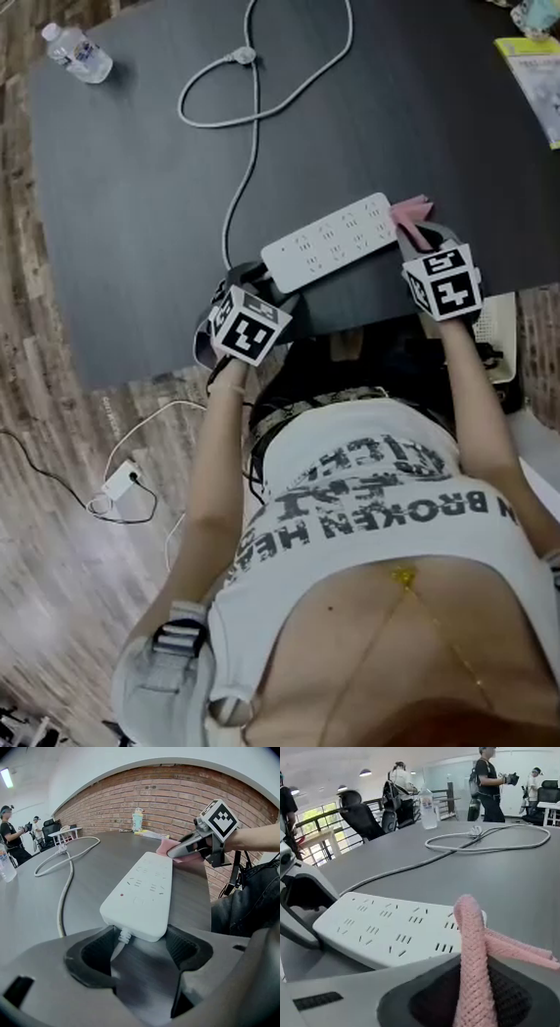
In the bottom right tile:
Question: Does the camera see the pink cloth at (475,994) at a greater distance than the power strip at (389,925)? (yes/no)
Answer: no

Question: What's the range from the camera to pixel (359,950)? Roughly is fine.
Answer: 15 cm

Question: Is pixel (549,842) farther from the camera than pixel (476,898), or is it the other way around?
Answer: pixel (549,842)

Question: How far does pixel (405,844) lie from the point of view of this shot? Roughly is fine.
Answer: 52 cm

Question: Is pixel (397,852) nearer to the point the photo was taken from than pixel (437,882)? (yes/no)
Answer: no

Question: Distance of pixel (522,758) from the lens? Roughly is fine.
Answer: 280 cm

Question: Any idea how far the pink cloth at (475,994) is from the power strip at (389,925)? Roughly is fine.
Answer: 12 cm

